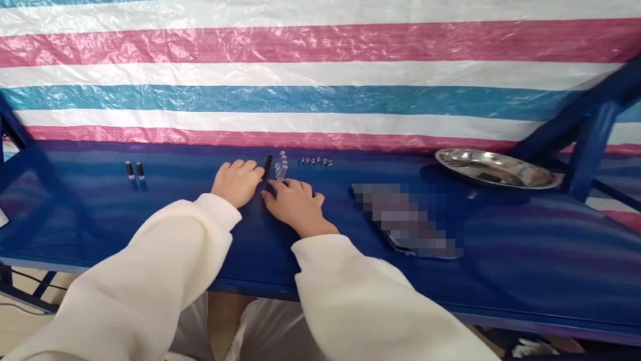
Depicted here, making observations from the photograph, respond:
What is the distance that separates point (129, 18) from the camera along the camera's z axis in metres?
0.32

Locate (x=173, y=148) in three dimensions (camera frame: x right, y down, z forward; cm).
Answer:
(-32.8, -10.3, 55.6)

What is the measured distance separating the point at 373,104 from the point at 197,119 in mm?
358

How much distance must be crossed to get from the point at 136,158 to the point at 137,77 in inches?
10.81

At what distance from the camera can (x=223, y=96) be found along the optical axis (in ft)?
1.61

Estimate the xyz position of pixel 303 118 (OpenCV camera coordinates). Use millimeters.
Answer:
(-27, -176, 595)

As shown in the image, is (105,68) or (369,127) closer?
(105,68)

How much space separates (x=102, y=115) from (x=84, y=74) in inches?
4.97

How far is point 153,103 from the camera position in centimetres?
45.1

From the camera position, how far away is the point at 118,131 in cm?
47.5

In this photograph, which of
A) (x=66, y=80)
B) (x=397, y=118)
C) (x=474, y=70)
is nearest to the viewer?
(x=66, y=80)

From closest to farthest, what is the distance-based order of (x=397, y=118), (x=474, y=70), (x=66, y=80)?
(x=66, y=80) → (x=474, y=70) → (x=397, y=118)

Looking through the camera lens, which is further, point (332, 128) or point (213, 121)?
point (332, 128)

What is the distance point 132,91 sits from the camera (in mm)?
416

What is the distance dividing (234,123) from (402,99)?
0.32 metres

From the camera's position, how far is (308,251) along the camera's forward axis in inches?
14.23

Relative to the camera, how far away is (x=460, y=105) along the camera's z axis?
68.0 centimetres

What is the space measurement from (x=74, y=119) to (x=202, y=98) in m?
0.33

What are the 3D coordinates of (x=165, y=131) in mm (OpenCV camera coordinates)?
(-325, -150, 509)

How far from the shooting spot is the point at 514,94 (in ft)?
2.21

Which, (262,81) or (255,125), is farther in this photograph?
(255,125)

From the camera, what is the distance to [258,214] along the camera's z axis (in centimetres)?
44.2

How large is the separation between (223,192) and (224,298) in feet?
2.30
